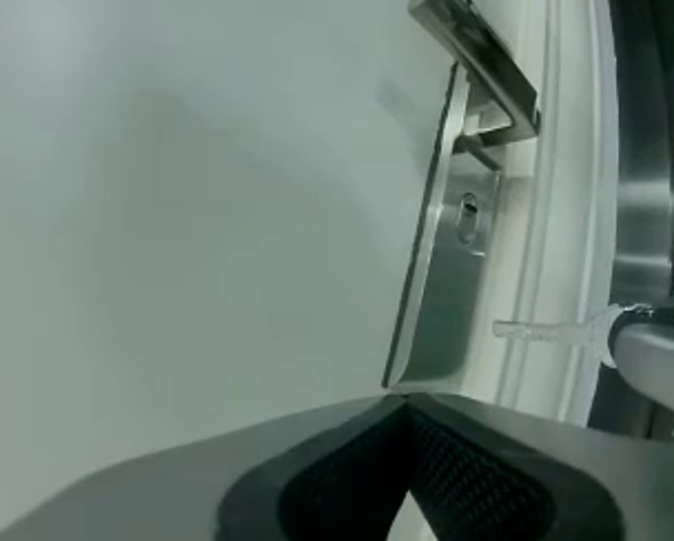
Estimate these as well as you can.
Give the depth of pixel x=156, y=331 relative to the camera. I'd say 14.7 centimetres.
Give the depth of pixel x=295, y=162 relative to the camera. I'd say 17.4 centimetres.
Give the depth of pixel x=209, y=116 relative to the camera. I'd say 14.9 centimetres.
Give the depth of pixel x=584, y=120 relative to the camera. I'd say 27.5 centimetres.
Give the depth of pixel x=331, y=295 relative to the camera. I'd say 19.1 centimetres.
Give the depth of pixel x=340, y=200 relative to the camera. I'd say 18.9 centimetres.
